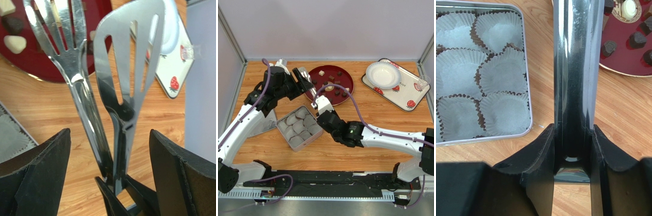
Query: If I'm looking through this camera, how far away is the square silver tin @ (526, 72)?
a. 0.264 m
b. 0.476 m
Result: a. 0.264 m
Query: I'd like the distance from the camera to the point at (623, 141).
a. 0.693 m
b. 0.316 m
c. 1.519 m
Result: b. 0.316 m
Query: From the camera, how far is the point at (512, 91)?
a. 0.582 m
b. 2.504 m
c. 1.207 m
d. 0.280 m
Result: d. 0.280 m
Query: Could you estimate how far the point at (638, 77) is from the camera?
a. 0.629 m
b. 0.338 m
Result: b. 0.338 m
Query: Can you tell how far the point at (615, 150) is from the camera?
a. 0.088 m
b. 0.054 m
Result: a. 0.088 m
